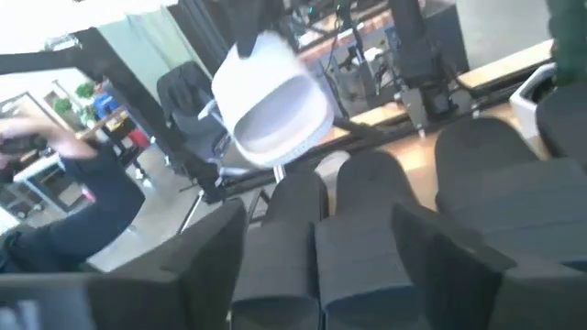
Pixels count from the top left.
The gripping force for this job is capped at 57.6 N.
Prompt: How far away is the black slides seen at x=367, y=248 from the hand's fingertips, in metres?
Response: about 0.109 metres

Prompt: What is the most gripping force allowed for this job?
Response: The gripping force is capped at 57.6 N.

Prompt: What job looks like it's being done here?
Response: It looks like slide-style footwear is being handled or sorted.

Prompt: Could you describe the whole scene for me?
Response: Several dark, rounded slide-like items fill the lower part of the view, with a white one above them. Behind them are dark frame bars, wooden surfaces and some equipment on a grey floor. On the left, a blurry arm in a dark sleeve is visible, with desks and green plants farther back.

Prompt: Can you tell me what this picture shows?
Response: It shows a tilted, slightly blurry view of a white slide-like item above several dark ones, in a workshop-like room.

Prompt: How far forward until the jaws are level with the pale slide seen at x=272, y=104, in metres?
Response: about 0.209 metres

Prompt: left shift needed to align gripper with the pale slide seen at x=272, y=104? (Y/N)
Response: Y

